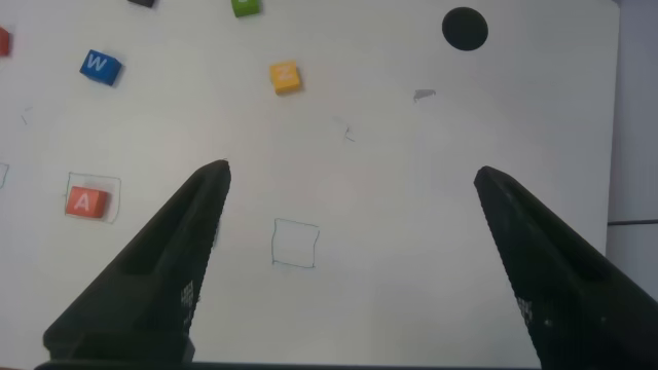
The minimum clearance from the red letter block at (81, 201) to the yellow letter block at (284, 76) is 8.4 inches.
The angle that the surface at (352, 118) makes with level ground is 0°.
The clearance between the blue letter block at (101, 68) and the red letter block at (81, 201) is 4.7 inches.
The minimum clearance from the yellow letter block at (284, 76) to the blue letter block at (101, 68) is 6.7 inches.
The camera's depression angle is 81°.
